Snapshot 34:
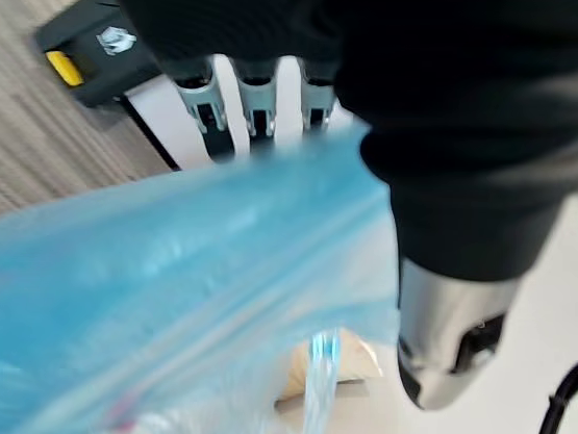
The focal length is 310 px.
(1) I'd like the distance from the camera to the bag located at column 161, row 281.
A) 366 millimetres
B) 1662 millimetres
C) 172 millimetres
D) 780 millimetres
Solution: C
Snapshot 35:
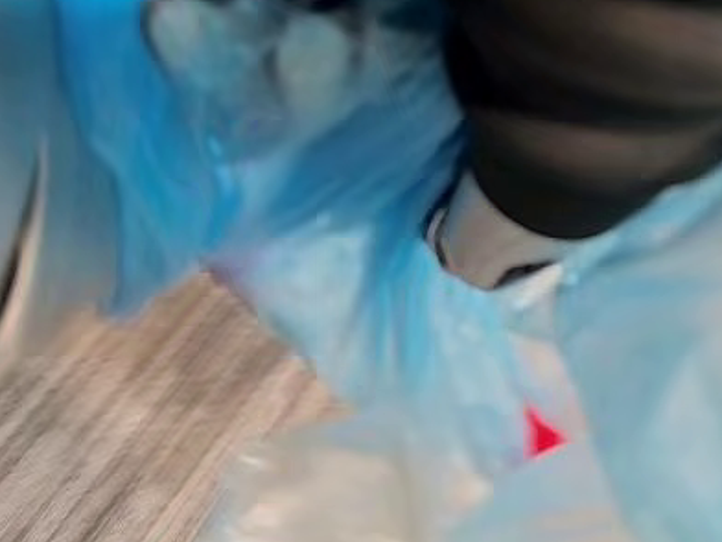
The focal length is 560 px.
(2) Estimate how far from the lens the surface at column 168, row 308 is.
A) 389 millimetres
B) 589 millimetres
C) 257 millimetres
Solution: B
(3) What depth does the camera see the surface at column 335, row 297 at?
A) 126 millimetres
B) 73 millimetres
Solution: A
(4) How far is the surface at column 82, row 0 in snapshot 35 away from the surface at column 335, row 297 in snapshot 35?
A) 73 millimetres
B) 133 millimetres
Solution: A
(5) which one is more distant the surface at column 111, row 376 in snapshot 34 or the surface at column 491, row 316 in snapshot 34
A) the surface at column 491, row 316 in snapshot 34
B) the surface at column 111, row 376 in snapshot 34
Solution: B
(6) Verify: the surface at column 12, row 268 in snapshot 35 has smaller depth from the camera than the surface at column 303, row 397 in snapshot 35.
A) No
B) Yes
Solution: B
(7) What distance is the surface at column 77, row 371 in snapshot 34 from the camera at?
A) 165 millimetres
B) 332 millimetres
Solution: A
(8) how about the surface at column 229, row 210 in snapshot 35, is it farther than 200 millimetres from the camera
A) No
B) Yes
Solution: A
